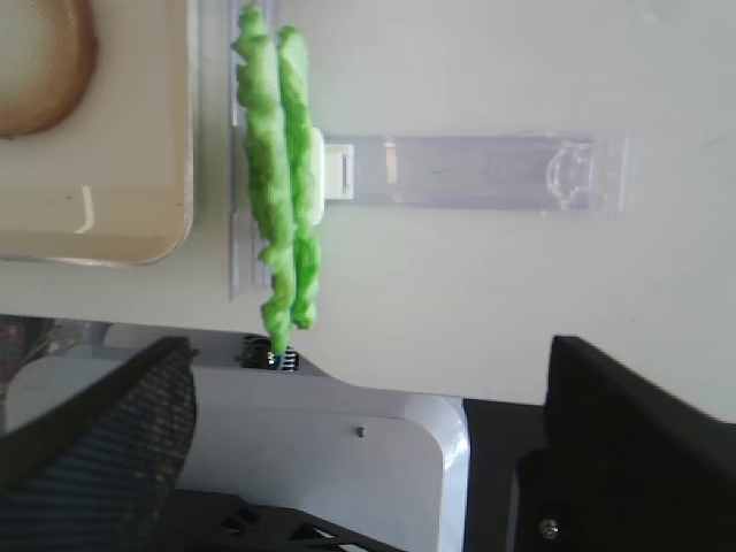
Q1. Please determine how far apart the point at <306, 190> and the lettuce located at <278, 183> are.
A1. It comes to 1.1 inches.

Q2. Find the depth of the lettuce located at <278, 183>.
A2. It's roughly 6.1 inches from the lens.

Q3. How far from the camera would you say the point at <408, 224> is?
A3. Its depth is about 10.9 inches.

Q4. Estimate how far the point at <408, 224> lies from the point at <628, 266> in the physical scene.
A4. Close to 4.1 inches.

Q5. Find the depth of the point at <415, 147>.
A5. Somewhere near 10.6 inches.

